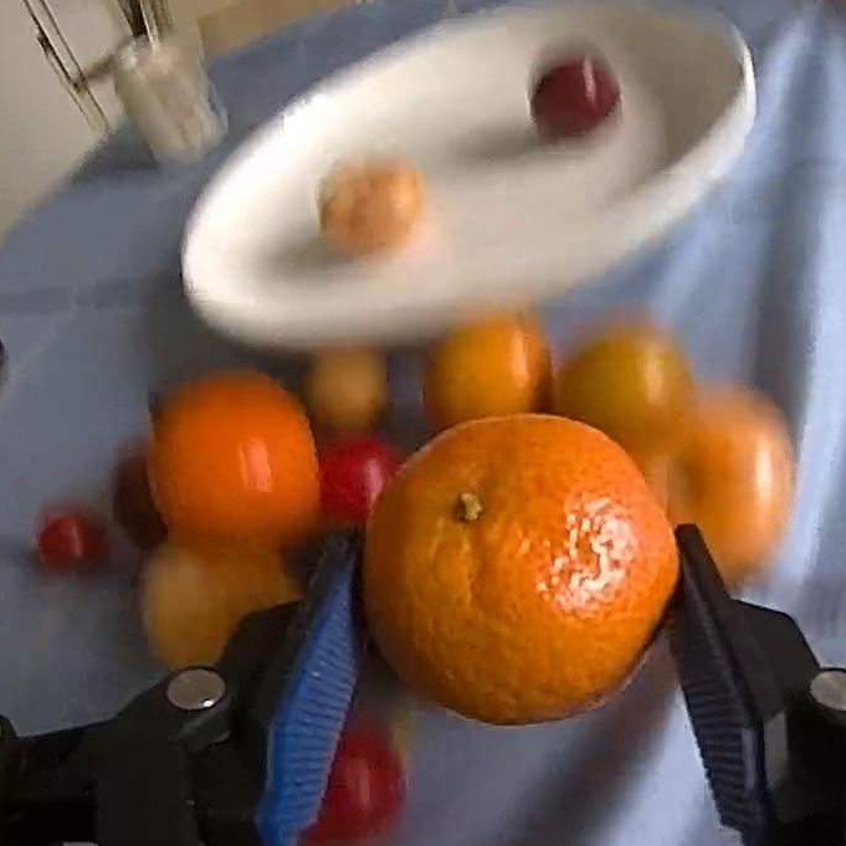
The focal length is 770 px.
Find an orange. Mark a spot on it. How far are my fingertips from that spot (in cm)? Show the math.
Where the fingertips would meet: at (519, 566), depth ≈ 12.9 cm
Orange: at (518, 562), depth ≈ 9.5 cm
Ahead = object depth − fingertip depth = 9.5 − 12.9 = -3.4 cm
Right of the fingertips ≈ 0.0 cm
Down from the fingertips ≈ -1.0 cm
Total distance = √(ahead² + right² + down²) = √((-3.4)² + 0.0² + (-1.0)²) = 3.5 cm
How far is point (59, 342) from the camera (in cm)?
37.8
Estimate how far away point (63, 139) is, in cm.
135.0
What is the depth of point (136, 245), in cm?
43.1
